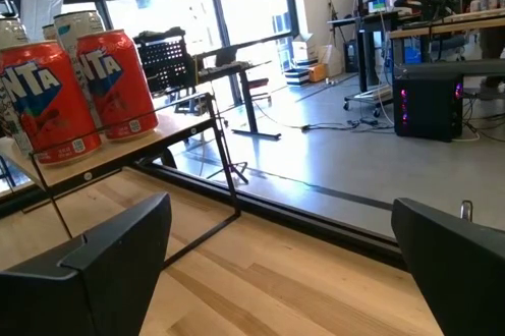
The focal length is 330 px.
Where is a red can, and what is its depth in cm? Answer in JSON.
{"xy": [36, 71], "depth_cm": 31.1}
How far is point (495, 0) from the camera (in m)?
2.369
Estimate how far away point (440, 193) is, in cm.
201.6
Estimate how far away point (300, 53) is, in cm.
540.2
